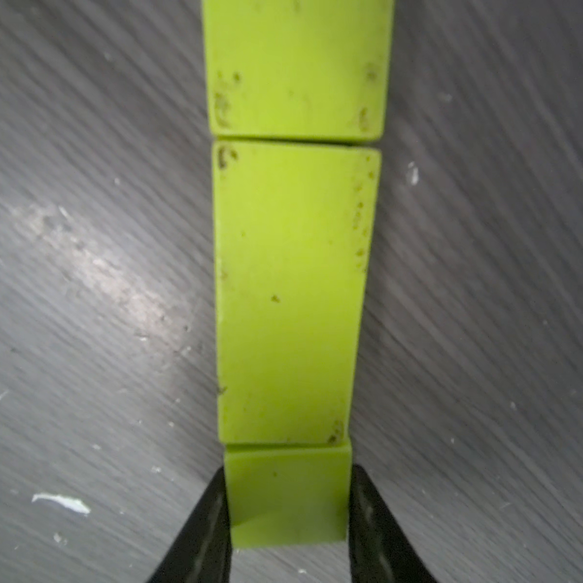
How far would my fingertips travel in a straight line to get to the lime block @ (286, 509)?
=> 0.016 m.
